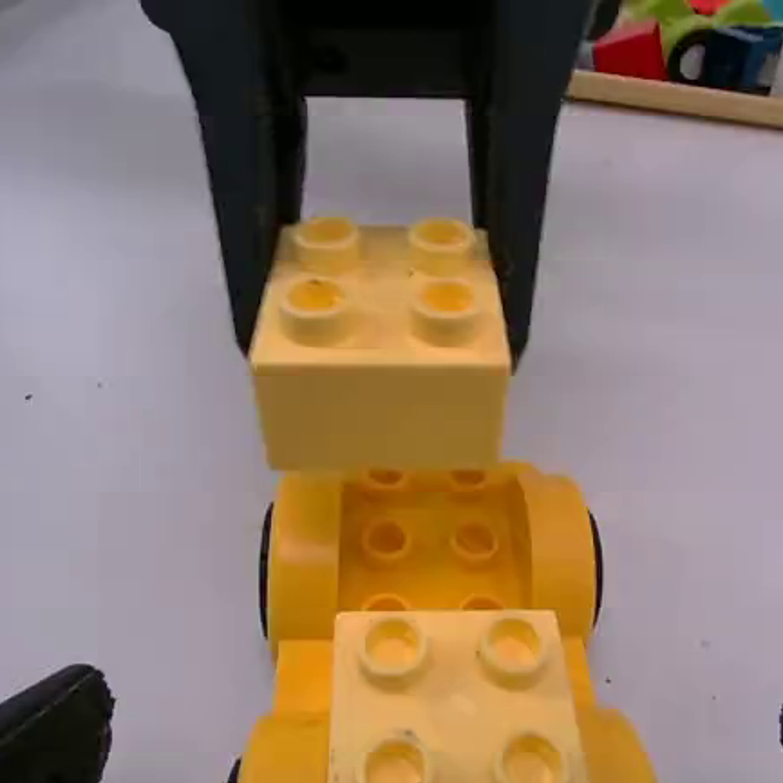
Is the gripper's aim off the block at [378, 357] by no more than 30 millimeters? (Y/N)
N
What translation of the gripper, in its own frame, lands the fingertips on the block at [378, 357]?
left 9 millimeters, up 44 millimeters, forward 13 millimeters
